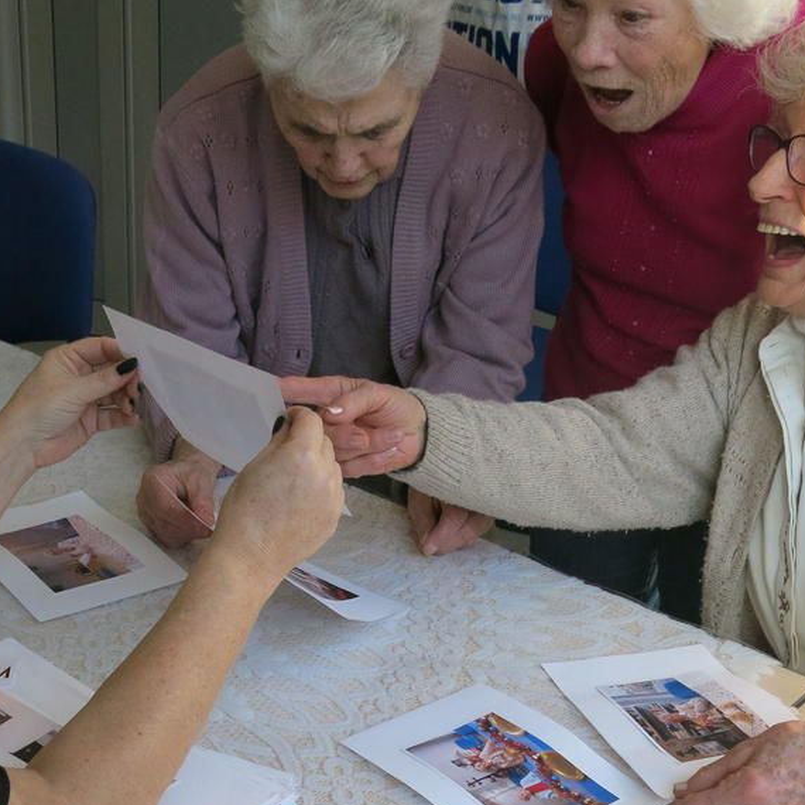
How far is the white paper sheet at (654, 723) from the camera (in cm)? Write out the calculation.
Endpoints: (549, 662), (671, 799)
Real size ≈ 18.4 cm
Size in the image = √((671 - 549)² + (799 - 662)²) = 183 px
Focal length ≈ 1330 px
Depth = focal length · real size / size in the image = 1330 · 18.4 / 183 = 133.7 cm
